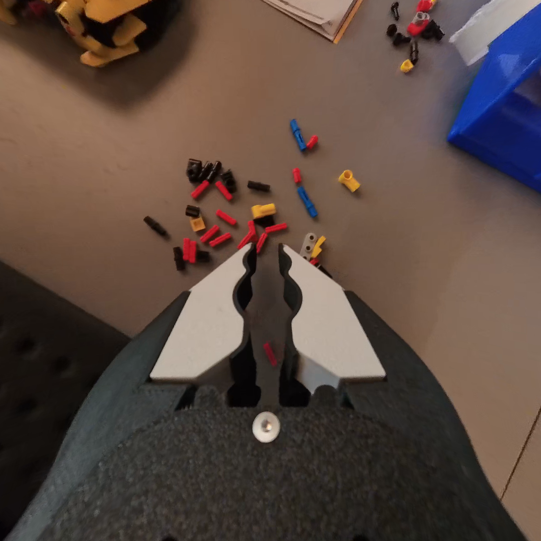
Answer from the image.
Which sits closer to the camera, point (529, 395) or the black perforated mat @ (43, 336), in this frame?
That would be the black perforated mat @ (43, 336).
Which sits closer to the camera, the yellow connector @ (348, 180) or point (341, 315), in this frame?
That would be point (341, 315).
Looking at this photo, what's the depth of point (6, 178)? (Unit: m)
Somewhere near 0.153 meters.
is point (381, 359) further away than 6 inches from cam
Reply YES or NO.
NO
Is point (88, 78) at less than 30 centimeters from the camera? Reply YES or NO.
YES
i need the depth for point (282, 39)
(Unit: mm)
Depth: 180 millimeters.
